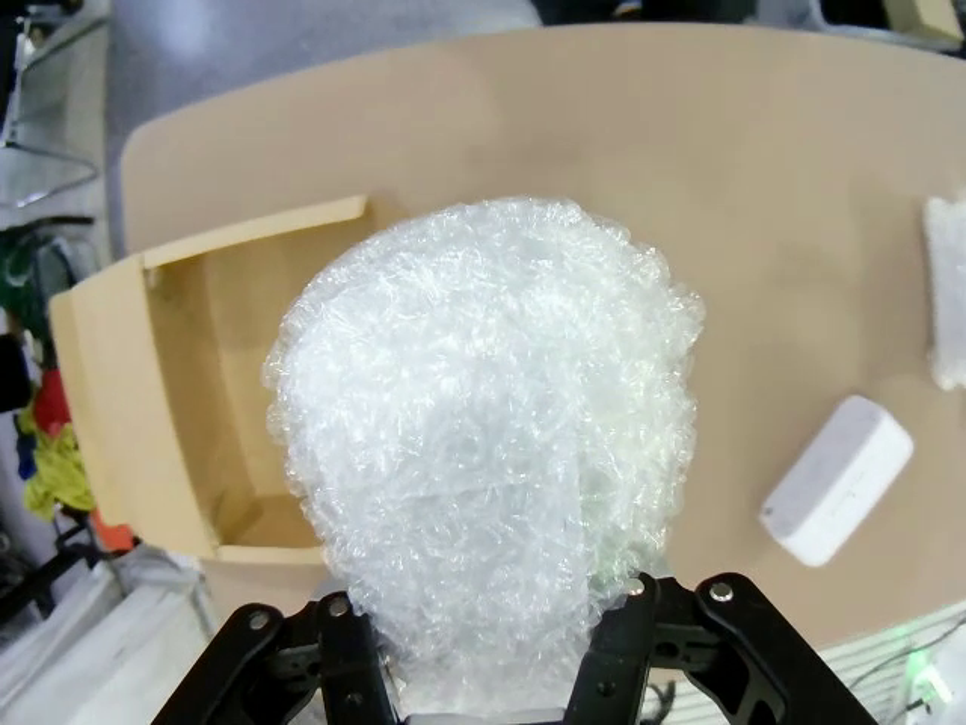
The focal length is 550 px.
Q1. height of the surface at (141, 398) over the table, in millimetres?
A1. It's 87 mm up.

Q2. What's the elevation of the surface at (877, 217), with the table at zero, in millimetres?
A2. Its height is 0 mm.

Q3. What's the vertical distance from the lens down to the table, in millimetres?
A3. It's 413 mm up.

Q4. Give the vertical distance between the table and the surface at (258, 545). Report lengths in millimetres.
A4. It's 87 mm up.

